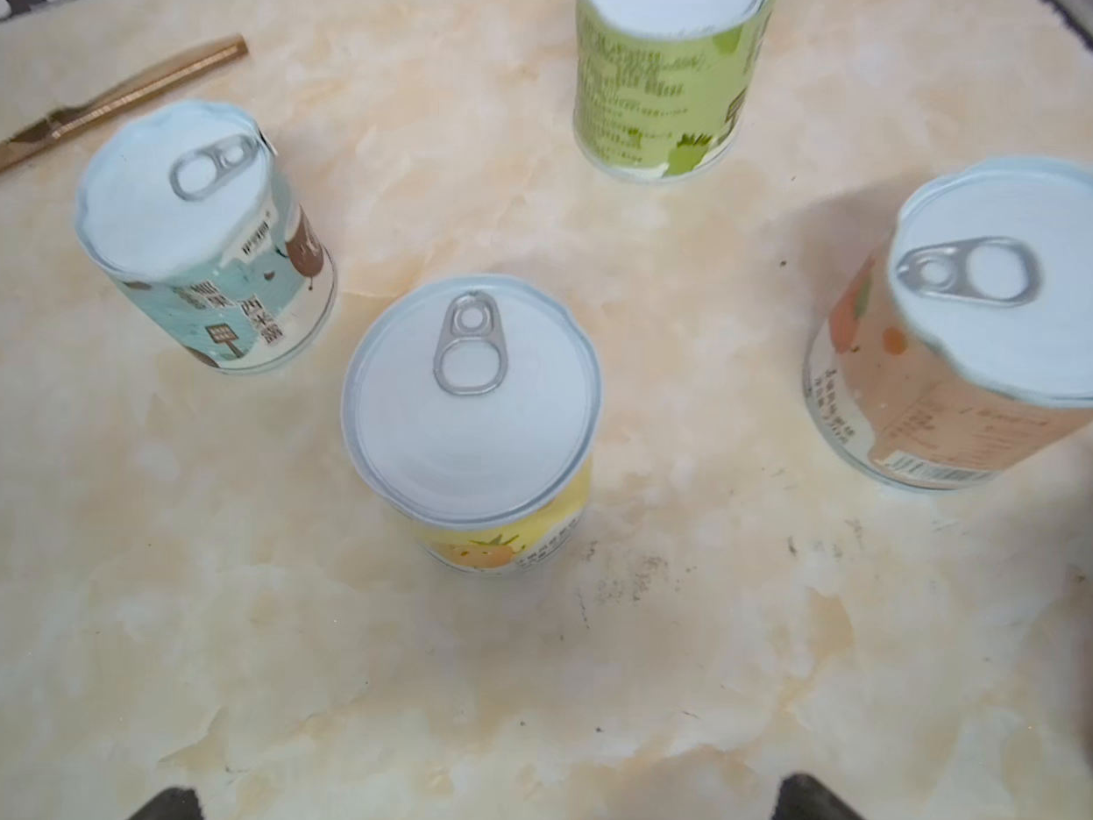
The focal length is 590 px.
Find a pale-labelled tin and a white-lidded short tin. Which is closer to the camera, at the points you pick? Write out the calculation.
Pale-labelled tin: pixel (1020, 310), depth ≈ 15.5 cm
White-lidded short tin: pixel (196, 232), depth ≈ 20.2 cm
Depths: 15.5 < 20.2
Answer: pale-labelled tin
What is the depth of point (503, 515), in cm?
15.6
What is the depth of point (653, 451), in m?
0.218
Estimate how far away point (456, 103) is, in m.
0.289
